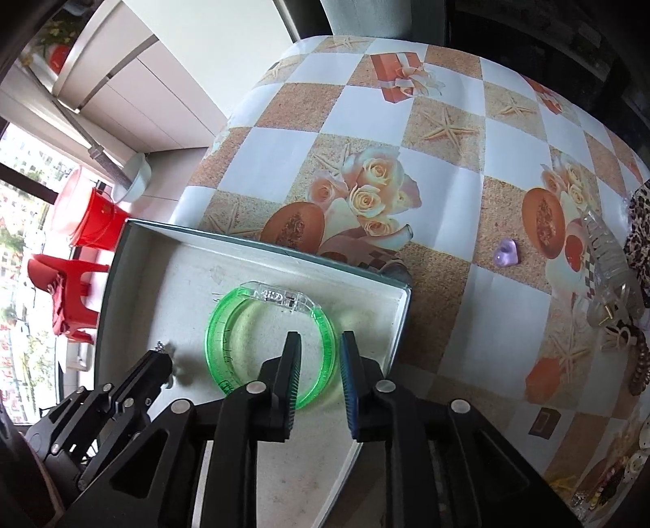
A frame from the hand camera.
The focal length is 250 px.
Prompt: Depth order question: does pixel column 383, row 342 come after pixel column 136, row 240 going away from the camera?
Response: No

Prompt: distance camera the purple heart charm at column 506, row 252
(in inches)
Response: 4.7in

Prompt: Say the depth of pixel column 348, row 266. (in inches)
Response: 4.4in

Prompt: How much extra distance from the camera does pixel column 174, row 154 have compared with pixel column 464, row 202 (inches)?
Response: 37.1in

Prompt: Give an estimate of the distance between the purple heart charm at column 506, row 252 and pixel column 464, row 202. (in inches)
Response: 1.6in

